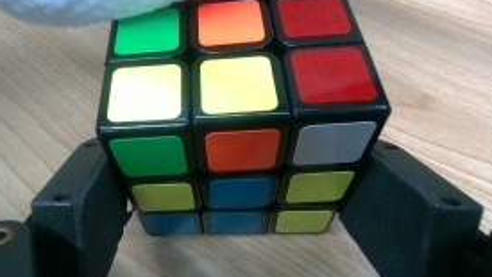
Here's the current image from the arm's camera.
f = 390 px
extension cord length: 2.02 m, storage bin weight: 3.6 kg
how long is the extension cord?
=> the extension cord is 2.02 m long.
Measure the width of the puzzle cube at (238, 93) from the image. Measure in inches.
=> about 2.1 in
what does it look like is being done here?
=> it looks like a puzzle cube is being gripped or picked up from a table.
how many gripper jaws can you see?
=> two jaws
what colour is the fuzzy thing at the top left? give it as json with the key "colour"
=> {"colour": "white"}
